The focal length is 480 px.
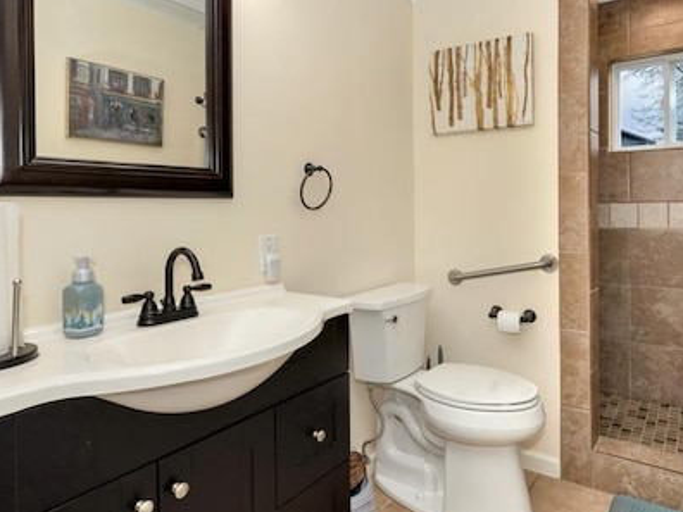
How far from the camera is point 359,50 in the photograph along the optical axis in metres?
2.02

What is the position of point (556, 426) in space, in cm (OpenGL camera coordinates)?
(94, -73, -205)

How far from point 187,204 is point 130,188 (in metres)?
0.18

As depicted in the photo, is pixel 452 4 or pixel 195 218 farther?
pixel 452 4

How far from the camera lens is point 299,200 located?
1793 mm

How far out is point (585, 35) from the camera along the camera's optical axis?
1.80m

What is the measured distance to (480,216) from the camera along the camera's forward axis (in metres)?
2.19

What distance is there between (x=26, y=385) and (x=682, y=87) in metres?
3.03

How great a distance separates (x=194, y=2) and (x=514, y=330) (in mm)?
1705

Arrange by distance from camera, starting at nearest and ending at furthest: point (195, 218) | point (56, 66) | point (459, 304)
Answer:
1. point (56, 66)
2. point (195, 218)
3. point (459, 304)

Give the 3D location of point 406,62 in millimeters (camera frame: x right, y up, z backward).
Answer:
(328, 966, -2296)

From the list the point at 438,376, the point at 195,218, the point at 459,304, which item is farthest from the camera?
the point at 459,304

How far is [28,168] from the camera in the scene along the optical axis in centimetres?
114

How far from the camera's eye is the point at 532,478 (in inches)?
81.8

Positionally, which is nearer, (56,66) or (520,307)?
(56,66)

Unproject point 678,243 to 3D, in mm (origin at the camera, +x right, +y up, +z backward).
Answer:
(1807, 64, -2375)

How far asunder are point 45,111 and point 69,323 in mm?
490

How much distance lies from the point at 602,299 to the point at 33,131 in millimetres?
2718

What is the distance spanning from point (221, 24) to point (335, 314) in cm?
95

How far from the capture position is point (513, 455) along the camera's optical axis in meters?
1.73

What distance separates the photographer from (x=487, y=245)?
2.18 meters

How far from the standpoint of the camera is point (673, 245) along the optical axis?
7.84 feet

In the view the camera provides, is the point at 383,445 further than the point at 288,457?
Yes
